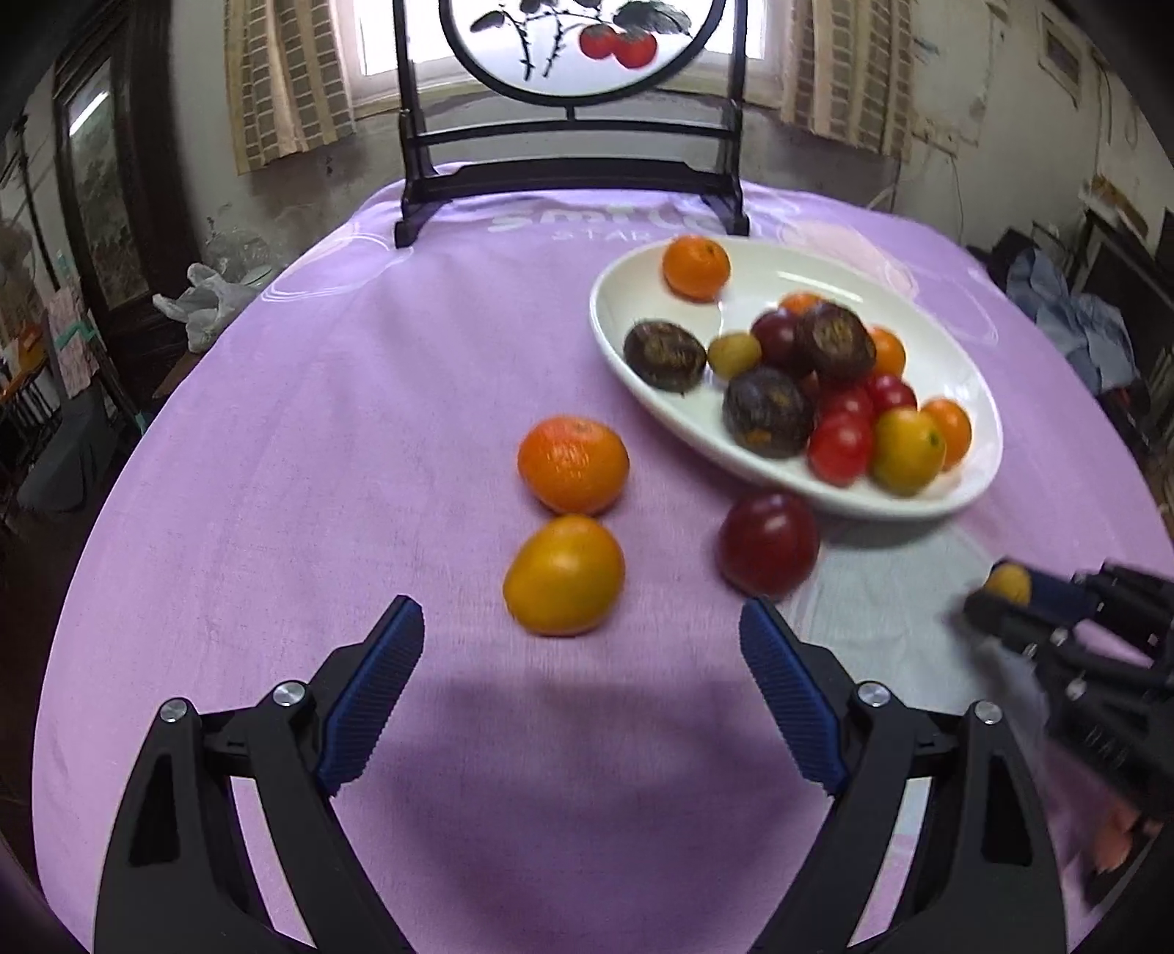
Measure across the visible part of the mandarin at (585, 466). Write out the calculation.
Real size ~ 4.3 cm
Edge pixels: (518, 462), (629, 470)
Size in pixels = sqrt((629 - 518)**2 + (470 - 462)**2) = 111 px
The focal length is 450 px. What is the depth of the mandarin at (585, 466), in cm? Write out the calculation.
Distance from the camera = focal length * real size / size in pixels = 450 * 4.3 / 111 = 17.4 cm
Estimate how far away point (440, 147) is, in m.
0.833
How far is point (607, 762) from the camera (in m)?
0.123
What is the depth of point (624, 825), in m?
0.109
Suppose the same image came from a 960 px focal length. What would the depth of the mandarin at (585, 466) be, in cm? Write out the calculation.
Distance from the camera = focal length * real size / size in pixels = 960 * 4.3 / 111 = 37.2 cm
